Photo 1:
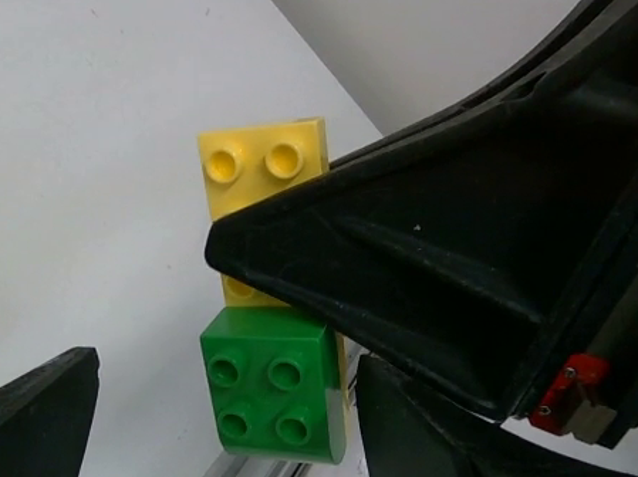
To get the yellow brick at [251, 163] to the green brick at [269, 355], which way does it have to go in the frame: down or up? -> Down
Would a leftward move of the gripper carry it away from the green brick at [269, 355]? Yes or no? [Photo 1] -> Yes
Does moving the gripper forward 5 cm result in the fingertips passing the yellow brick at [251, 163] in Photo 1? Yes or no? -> Yes
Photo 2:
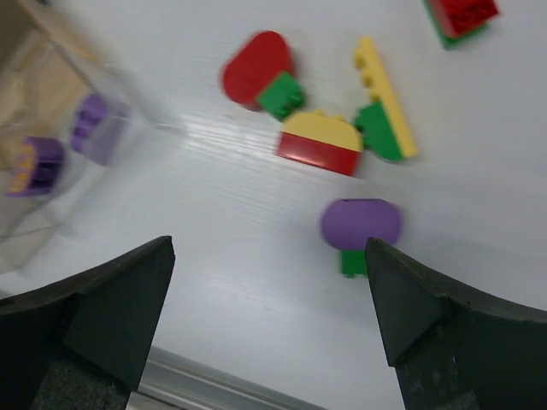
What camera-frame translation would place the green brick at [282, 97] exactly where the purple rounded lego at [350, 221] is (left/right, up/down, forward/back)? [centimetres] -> 5.2 cm right, then 9.6 cm down, then 0.3 cm back
